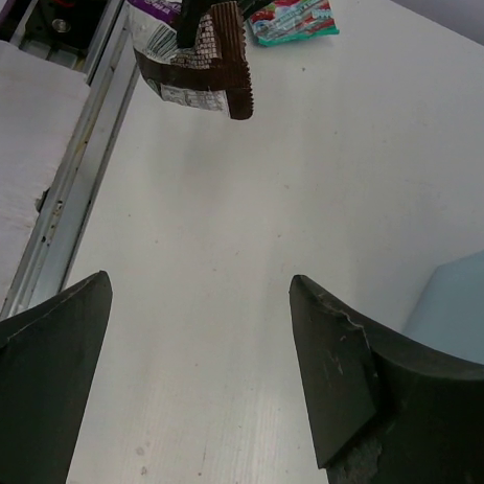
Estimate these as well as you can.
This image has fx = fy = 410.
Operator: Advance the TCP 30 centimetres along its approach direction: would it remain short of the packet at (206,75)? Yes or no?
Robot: no
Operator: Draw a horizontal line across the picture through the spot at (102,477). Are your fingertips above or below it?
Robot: above
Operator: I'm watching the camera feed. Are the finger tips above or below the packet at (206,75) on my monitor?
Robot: below
